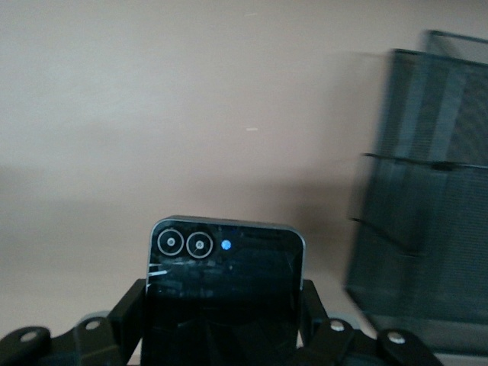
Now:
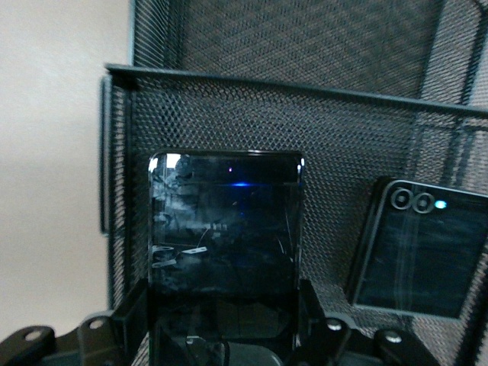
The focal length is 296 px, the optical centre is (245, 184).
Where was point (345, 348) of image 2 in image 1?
on the gripper
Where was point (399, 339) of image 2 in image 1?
on the gripper
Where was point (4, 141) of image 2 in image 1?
[249, 181]
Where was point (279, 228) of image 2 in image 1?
moved
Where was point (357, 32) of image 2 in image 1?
out of view
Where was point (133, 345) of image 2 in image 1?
on the gripper
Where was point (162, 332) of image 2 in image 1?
moved
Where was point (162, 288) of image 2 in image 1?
moved
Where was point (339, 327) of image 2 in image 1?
on the gripper
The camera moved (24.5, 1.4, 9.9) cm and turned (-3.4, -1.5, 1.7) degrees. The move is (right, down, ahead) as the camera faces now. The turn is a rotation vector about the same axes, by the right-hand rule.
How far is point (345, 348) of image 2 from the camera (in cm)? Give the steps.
In image 1: it moves with the camera, so can't triangulate
Depth ≈ 9.8 cm
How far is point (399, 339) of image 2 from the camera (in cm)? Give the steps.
In image 1: it moves with the camera, so can't triangulate
Depth ≈ 9.9 cm
